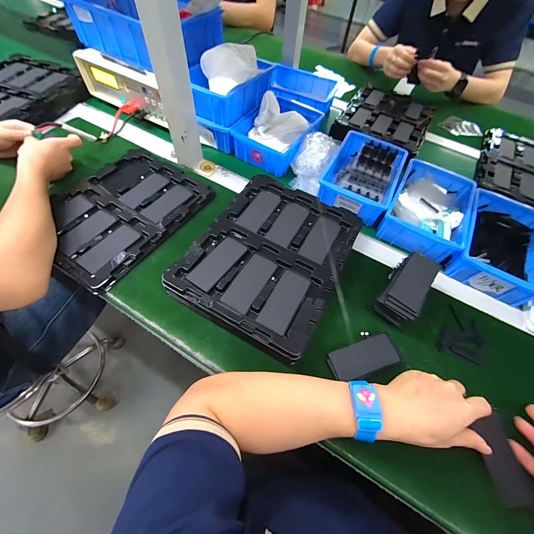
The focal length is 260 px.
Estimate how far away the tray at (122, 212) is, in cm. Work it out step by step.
Endpoints: (55, 267), (172, 165)
Actual span ≈ 28.5 cm
Span in pixels = √((172 − 55)² + (267 − 165)²) = 155 px
Distance from the camera = focal length × actual span / span in pixels = 260 × 28.5 / 155 = 47.8 cm
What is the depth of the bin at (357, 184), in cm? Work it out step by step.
Endpoints: (402, 148), (364, 224)
Actual span ≈ 17.9 cm
Span in pixels = √((402 − 364)² + (224 − 148)²) = 85 px
Distance from the camera = focal length × actual span / span in pixels = 260 × 17.9 / 85 = 54.8 cm
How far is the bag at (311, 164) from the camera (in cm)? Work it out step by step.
Endpoints: (324, 134), (299, 189)
Actual span ≈ 13.1 cm
Span in pixels = √((324 − 299)² + (189 − 134)²) = 60 px
Distance from the camera = focal length × actual span / span in pixels = 260 × 13.1 / 60 = 56.8 cm
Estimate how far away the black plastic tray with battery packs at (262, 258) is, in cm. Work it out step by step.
Endpoints: (300, 191), (229, 331)
Actual span ≈ 25.9 cm
Span in pixels = √((300 − 229)² + (331 − 191)²) = 157 px
Distance from the camera = focal length × actual span / span in pixels = 260 × 25.9 / 157 = 42.9 cm
